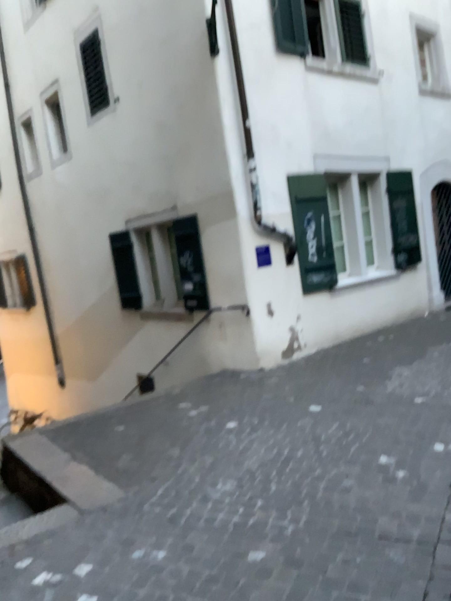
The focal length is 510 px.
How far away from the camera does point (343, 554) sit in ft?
8.34

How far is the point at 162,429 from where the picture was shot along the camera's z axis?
488cm

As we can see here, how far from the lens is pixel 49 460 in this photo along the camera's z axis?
14.7 feet

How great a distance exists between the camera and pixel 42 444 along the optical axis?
497 centimetres

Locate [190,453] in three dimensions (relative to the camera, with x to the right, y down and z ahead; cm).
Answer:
(-28, 131, 417)

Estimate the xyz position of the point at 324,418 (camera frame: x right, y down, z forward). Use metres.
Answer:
(0.91, 1.13, 4.62)

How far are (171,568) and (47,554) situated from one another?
0.81m

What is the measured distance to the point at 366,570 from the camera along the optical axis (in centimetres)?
240

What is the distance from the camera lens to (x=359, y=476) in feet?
11.2

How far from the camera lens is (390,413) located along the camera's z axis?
15.0 ft

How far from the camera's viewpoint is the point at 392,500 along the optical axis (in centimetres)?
307

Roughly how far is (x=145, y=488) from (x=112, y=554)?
2.78 feet

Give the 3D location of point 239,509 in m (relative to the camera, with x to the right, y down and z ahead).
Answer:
(0.09, 1.33, 3.12)

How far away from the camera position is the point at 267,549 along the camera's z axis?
265 cm
